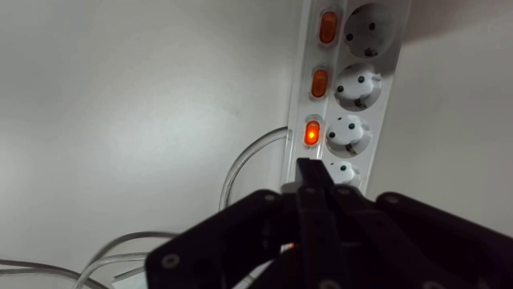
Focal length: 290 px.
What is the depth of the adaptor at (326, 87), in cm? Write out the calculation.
Physical span ≈ 7.9 cm
Opposite edges: (293, 83), (388, 96)
Span in pixels = √((388 - 293)² + (96 - 83)²) = 96 px
Distance from the camera = focal length × physical span / span in pixels = 290 × 7.9 / 96 = 23.9 cm
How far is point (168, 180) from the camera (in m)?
0.320
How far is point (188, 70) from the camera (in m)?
0.273
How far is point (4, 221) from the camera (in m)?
0.338
